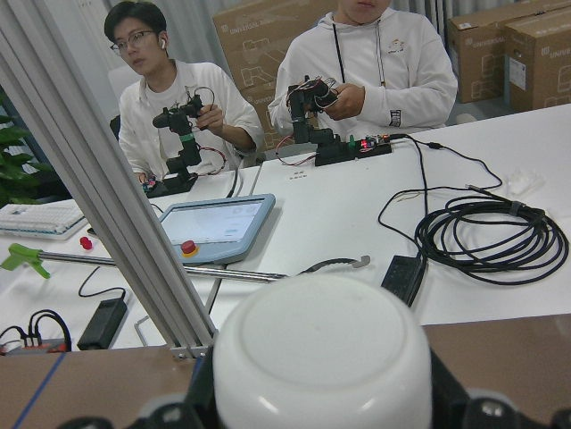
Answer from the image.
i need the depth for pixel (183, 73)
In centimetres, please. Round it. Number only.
145
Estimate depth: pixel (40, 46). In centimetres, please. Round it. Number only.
34
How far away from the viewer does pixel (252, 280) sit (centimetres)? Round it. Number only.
74
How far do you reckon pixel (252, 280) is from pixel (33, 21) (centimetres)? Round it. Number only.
51
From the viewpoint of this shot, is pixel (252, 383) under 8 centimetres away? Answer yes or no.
no
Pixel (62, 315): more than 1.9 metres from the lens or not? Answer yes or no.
no
